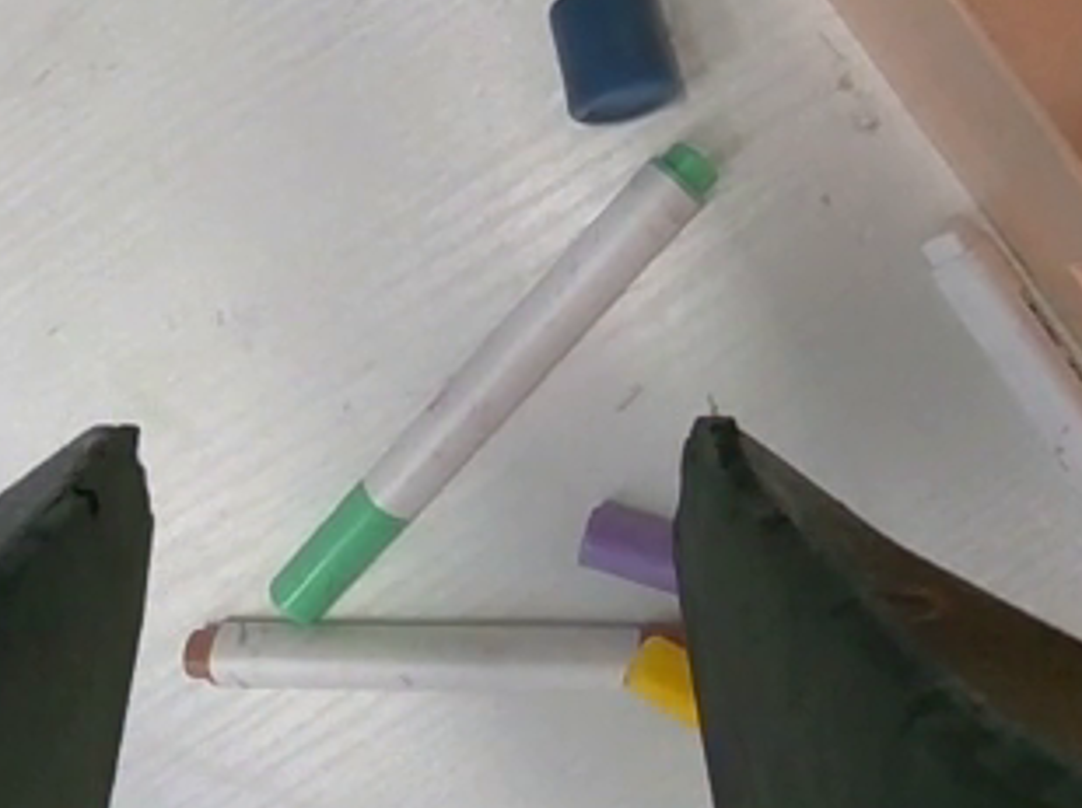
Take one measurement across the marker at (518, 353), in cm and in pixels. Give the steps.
Real span ≈ 12.5 cm
Edge pixels: (282, 611), (703, 152)
Span in the image = sqrt((703 - 282)^2 + (611 - 152)^2) = 623 px
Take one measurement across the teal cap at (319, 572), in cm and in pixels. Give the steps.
Real span ≈ 2.9 cm
Edge pixels: (283, 612), (378, 509)
Span in the image = sqrt((378 - 283)^2 + (612 - 509)^2) = 140 px
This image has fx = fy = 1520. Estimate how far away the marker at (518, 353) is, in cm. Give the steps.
Depth = focal length * real span / span in the image = 1520 * 12.5 / 623 = 30.5 cm
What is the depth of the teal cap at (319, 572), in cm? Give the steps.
Depth = focal length * real span / span in the image = 1520 * 2.9 / 140 = 31.5 cm
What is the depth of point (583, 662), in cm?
29.7
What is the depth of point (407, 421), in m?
0.310
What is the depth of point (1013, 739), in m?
0.073
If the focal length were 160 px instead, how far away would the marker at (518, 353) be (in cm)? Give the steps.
Depth = focal length * real span / span in the image = 160 * 12.5 / 623 = 3.2 cm
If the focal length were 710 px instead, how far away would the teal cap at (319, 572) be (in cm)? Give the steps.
Depth = focal length * real span / span in the image = 710 * 2.9 / 140 = 14.7 cm
